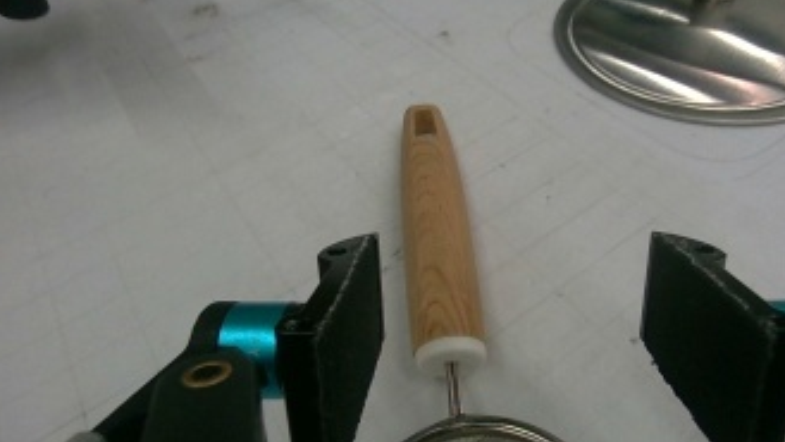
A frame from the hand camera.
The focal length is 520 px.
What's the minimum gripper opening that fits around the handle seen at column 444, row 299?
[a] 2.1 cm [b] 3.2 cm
a
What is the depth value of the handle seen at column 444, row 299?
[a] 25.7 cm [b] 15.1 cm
b
